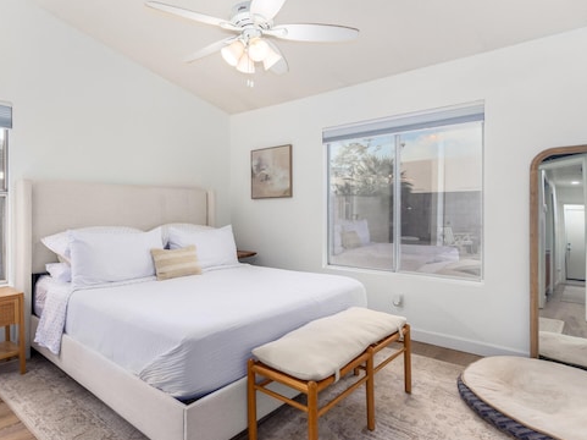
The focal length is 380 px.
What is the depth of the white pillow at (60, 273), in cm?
286.4
